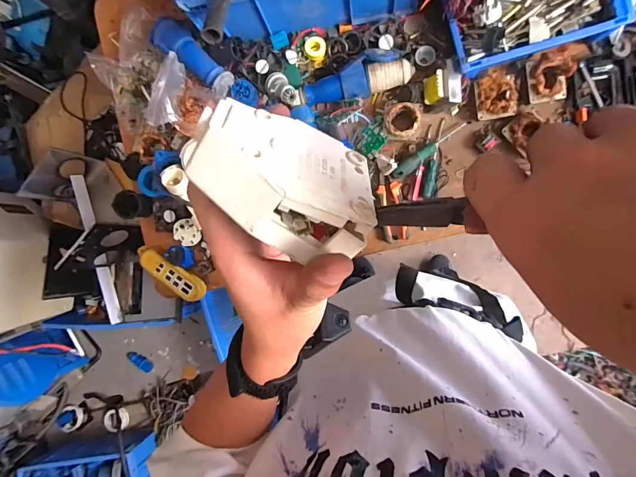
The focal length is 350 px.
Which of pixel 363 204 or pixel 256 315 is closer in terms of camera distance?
pixel 363 204

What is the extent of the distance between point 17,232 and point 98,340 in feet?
2.38

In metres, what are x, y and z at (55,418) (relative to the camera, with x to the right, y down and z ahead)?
(-1.206, 0.827, 1.622)

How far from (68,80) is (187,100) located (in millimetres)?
857

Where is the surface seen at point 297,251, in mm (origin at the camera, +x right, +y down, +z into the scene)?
(-10, 6, 171)

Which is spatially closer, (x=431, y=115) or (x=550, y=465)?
(x=550, y=465)

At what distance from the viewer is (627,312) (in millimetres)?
88

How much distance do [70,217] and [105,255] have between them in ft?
0.77

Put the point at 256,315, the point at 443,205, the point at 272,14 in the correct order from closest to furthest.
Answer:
1. the point at 443,205
2. the point at 256,315
3. the point at 272,14

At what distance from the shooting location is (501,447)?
24.3cm

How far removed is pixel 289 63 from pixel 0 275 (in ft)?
3.28

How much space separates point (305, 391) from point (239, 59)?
70.7cm

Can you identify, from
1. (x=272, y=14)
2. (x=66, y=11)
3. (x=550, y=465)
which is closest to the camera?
(x=550, y=465)

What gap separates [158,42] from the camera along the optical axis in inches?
30.72

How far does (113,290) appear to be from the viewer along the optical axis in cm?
117.1

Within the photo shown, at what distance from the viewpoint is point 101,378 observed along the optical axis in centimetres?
164.4

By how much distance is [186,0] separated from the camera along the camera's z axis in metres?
0.67

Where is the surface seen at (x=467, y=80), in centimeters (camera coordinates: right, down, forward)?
(31.6, -33.4, 74.4)

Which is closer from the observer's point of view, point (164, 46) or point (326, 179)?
point (326, 179)

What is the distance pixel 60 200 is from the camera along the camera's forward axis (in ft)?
4.01

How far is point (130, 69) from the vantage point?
883mm

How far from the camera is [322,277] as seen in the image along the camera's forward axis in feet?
0.51

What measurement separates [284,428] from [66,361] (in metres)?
1.56
